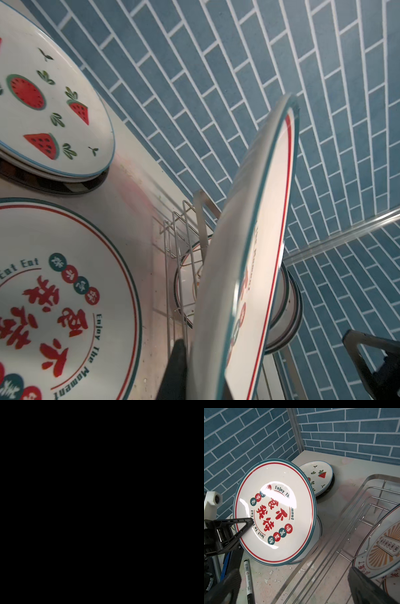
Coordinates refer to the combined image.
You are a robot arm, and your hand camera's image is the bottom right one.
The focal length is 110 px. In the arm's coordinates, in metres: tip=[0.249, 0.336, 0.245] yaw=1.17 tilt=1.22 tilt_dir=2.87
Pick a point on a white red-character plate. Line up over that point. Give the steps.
White red-character plate: pixel (275, 513)
Going straight down, the gripper lands at: (325, 600)
Error right in the picture ~ -0.055 m
Error up in the picture ~ 0.128 m
Picture right, in the arm's axes = (cos(yaw), sin(yaw)) = (cos(1.17), sin(1.17)) = (0.390, 0.921)
Picture up, in the arm's axes = (-sin(yaw), cos(yaw)) = (-0.921, 0.390)
Move = error right * picture right + error up * picture up = -0.055 * (0.390, 0.921) + 0.128 * (-0.921, 0.390) = (-0.139, -0.001) m
Target = tip + move = (0.249, 0.336) + (-0.139, -0.001) = (0.110, 0.335) m
Distance to move = sqrt((-0.139)**2 + (-0.001)**2) = 0.139 m
Lined up before moving (within 0.02 m)? 0.139 >= 0.02, so no
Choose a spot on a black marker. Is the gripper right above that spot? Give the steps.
Black marker: pixel (248, 581)
Going straight down, the gripper lands at: (325, 600)
Error right in the picture ~ -0.220 m
Error up in the picture ~ 0.051 m
Picture right, in the arm's axes = (cos(yaw), sin(yaw)) = (cos(1.17), sin(1.17)) = (0.390, 0.921)
Picture up, in the arm's axes = (-sin(yaw), cos(yaw)) = (-0.921, 0.390)
Move = error right * picture right + error up * picture up = -0.220 * (0.390, 0.921) + 0.051 * (-0.921, 0.390) = (-0.133, -0.183) m
Target = tip + move = (0.249, 0.336) + (-0.133, -0.183) = (0.116, 0.153) m
Distance to move = sqrt((-0.133)**2 + (-0.183)**2) = 0.226 m
Lined up (within 0.02 m)? 0.226 >= 0.02, so no
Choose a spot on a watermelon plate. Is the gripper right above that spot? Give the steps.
Watermelon plate: pixel (321, 475)
Going straight down, the gripper lands at: (325, 600)
Error right in the picture ~ 0.069 m (as if seen from straight overhead; perspective puts the point's pixel left of the landing spot)
Error up in the picture ~ 0.392 m
Picture right, in the arm's axes = (cos(yaw), sin(yaw)) = (cos(1.17), sin(1.17)) = (0.390, 0.921)
Picture up, in the arm's axes = (-sin(yaw), cos(yaw)) = (-0.921, 0.390)
Move = error right * picture right + error up * picture up = 0.069 * (0.390, 0.921) + 0.392 * (-0.921, 0.390) = (-0.334, 0.216) m
Target = tip + move = (0.249, 0.336) + (-0.334, 0.216) = (-0.085, 0.552) m
Distance to move = sqrt((-0.334)**2 + 0.216**2) = 0.398 m
Lined up (within 0.02 m)? 0.398 >= 0.02, so no
